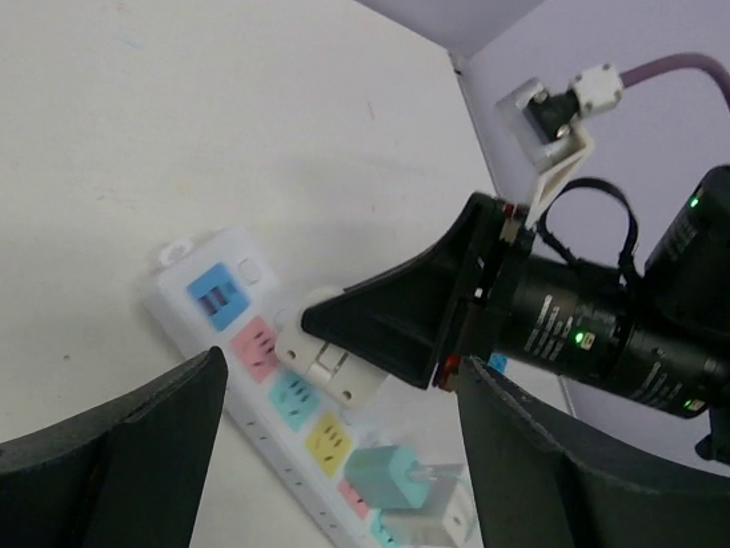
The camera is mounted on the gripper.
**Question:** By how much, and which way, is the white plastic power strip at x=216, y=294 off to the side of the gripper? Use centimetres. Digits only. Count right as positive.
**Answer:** -9

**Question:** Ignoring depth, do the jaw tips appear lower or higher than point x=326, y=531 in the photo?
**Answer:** higher

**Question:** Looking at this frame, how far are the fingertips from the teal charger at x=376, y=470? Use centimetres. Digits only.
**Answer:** 22

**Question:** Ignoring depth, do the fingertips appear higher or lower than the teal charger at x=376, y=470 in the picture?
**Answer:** higher

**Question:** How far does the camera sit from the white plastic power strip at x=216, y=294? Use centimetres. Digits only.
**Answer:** 34

